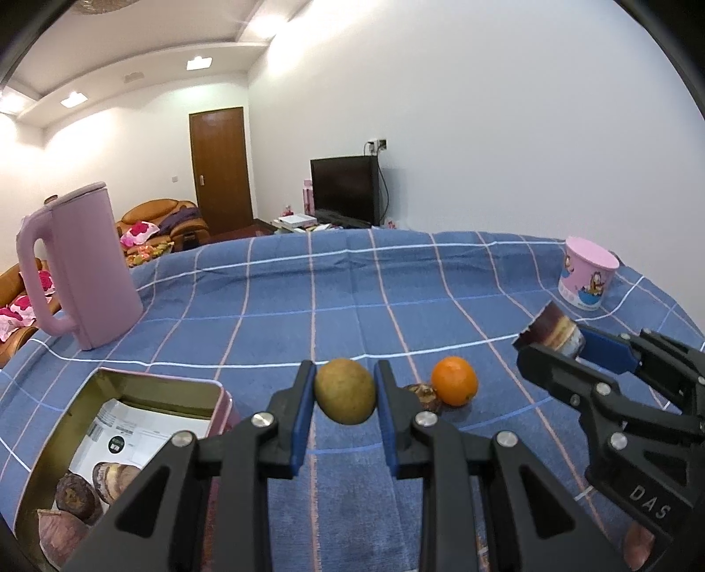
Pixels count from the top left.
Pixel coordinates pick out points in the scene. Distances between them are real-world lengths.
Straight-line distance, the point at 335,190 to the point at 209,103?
My estimate is 323.7 centimetres.

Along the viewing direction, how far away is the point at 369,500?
Estimated at 12.6 centimetres.

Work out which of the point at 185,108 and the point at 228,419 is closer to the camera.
It's the point at 228,419.

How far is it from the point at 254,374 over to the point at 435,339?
Close to 18.0 centimetres.

